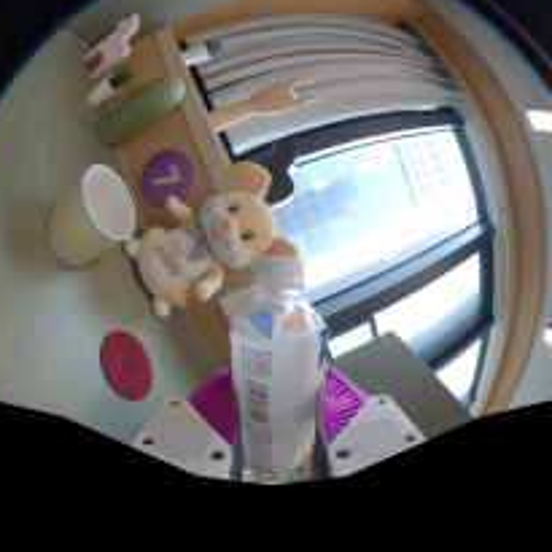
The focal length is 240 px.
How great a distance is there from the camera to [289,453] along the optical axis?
11.0 centimetres

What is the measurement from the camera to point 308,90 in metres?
0.629

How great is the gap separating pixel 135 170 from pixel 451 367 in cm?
207.4

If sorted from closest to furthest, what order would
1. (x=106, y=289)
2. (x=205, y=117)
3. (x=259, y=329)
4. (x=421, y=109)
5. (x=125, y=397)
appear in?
(x=259, y=329) → (x=125, y=397) → (x=106, y=289) → (x=205, y=117) → (x=421, y=109)

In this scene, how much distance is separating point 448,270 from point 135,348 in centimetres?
140.8

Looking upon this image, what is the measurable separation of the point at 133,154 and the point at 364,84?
0.853 meters

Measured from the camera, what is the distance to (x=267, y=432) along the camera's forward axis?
0.106 metres

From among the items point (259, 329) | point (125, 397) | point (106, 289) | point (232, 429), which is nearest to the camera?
point (232, 429)

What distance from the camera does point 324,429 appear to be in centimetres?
7.9

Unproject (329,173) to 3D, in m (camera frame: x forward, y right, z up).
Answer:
(1.031, 0.258, 0.486)

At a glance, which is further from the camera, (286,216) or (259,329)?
(286,216)

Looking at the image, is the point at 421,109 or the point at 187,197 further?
the point at 421,109

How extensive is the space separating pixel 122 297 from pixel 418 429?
0.470m

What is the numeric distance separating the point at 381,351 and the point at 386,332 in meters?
0.067

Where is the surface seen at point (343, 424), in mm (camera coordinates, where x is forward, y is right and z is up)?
(80, 28, -61)

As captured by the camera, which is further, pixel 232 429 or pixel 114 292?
pixel 114 292

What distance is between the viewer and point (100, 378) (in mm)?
180

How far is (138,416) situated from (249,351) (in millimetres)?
228

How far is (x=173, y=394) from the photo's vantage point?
29.7 centimetres

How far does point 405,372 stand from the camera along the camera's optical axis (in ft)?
1.179

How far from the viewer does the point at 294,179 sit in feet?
3.377

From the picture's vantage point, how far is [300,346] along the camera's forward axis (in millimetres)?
98

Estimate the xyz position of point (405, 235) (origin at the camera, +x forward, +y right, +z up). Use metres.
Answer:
(1.154, 0.717, 0.220)
